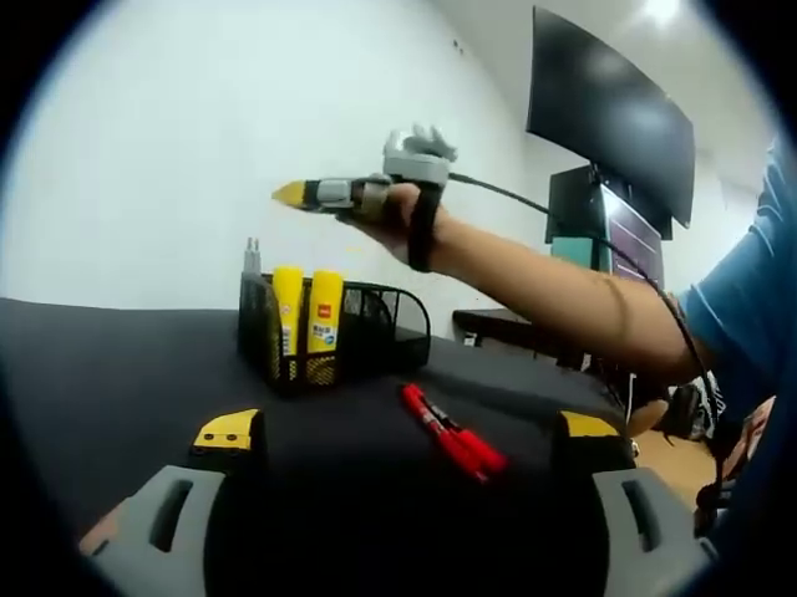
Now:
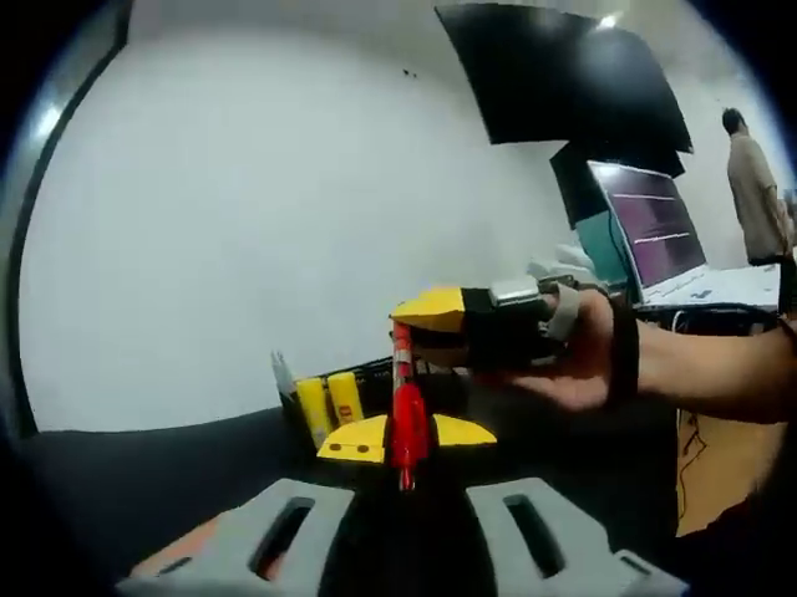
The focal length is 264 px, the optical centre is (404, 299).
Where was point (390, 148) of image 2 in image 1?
[414, 102]
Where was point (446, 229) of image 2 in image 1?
hidden
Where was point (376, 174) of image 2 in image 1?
[392, 119]
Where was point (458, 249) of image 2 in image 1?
hidden
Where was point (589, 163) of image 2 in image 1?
[602, 187]
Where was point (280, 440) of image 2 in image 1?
[221, 341]
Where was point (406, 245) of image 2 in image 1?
hidden
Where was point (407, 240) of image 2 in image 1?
hidden
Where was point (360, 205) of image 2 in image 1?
[367, 140]
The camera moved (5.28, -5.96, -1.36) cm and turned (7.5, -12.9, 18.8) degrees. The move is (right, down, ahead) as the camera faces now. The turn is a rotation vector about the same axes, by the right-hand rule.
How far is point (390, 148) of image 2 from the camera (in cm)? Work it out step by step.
In image 1: (414, 102)
Lens distortion: too large to triangulate
Depth by eye ≈ 89.4 cm
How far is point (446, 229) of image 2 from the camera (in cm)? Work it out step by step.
In image 1: hidden, so can't triangulate
Depth by eye ≈ 99.3 cm
